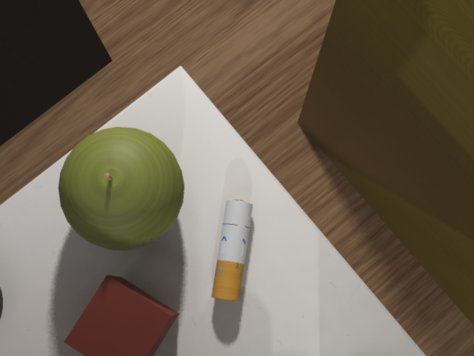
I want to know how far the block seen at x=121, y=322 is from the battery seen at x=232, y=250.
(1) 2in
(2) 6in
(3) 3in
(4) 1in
3
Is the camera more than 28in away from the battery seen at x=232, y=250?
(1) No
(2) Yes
1
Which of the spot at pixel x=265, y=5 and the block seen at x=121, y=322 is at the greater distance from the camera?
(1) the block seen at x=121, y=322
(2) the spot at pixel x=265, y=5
2
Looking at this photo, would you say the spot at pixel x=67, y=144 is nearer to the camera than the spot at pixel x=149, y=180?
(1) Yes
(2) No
2
